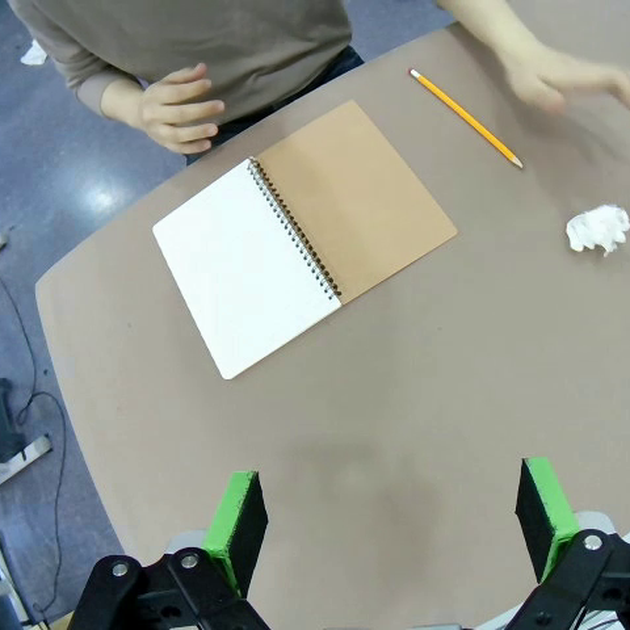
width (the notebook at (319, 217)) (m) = 0.280
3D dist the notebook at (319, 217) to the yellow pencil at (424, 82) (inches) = 8.0
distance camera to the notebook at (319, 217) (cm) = 49.0
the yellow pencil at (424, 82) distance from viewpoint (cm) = 49.6
